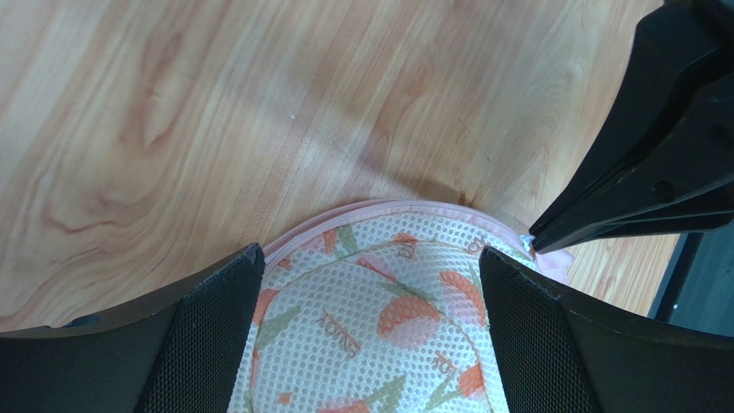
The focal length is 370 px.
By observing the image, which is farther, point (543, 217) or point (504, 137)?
point (504, 137)

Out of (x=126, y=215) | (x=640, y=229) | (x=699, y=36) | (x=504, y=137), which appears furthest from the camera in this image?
(x=504, y=137)

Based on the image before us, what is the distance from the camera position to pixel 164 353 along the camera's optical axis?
0.259 ft

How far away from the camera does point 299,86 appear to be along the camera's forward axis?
170 millimetres

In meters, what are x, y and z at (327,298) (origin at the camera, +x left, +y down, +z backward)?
(0.020, 0.038, -0.161)

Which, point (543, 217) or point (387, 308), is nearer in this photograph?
point (387, 308)

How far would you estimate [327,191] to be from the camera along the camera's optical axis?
181 millimetres

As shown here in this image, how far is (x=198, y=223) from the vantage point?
0.161m

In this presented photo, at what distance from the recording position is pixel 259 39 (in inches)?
6.36

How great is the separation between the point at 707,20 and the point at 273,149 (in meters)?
0.154

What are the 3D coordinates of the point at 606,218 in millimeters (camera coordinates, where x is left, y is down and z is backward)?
(-97, 3, -152)

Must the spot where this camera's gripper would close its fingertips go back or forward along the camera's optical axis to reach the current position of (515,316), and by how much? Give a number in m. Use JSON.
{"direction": "back", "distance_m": 0.038}

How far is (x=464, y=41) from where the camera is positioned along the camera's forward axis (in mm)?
201

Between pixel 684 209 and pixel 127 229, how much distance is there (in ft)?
0.750

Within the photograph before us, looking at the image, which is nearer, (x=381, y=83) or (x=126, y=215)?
(x=126, y=215)

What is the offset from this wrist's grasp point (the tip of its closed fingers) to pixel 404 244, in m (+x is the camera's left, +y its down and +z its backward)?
(-0.016, -0.003, -0.022)

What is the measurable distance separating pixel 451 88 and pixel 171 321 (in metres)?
0.173

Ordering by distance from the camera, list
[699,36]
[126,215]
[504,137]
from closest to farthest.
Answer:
[699,36], [126,215], [504,137]

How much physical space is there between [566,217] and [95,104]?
20.4cm

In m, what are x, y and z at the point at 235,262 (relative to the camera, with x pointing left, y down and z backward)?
(0.045, 0.017, -0.121)

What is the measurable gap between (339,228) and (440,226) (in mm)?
48

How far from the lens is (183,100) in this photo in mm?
153

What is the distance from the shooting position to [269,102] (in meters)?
0.166

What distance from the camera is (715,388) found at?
5.0 centimetres

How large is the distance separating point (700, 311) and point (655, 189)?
0.900ft

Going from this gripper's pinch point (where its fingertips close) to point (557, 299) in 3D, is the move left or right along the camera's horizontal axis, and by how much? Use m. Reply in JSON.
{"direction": "right", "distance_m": 0.047}

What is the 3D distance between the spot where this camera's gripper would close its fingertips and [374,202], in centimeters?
4.0
